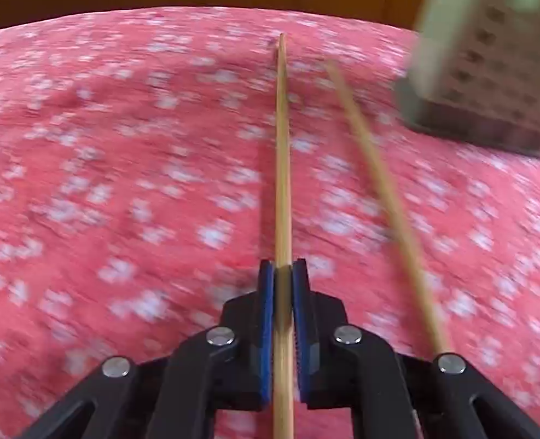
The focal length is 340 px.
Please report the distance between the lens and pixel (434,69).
153 millimeters
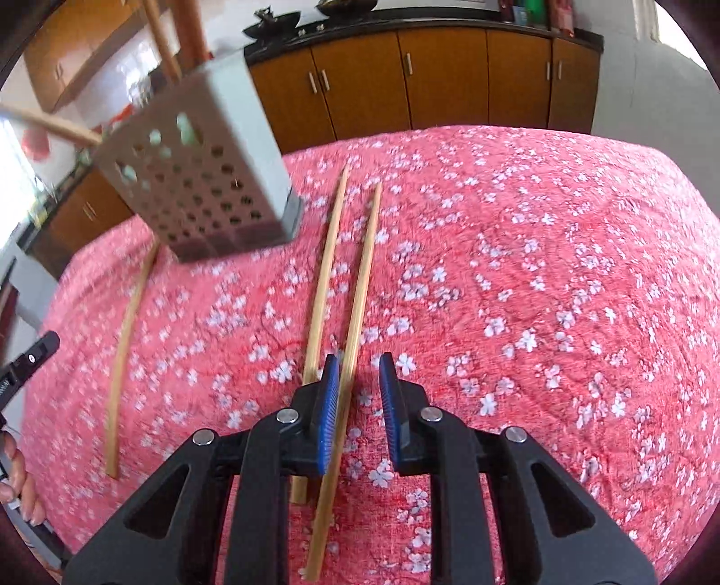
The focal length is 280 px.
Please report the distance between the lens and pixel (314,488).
104 millimeters
